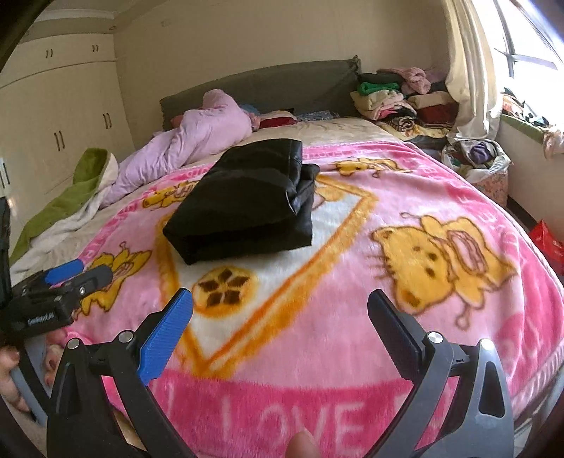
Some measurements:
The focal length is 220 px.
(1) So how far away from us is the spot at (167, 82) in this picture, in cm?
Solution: 187.2 cm
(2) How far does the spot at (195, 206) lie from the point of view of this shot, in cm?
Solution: 29.5 cm
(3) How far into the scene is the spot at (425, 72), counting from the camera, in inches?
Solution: 42.7 in
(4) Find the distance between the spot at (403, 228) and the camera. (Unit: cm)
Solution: 28.9 cm
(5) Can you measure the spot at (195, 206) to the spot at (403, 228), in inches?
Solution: 12.2 in
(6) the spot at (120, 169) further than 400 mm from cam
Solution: Yes
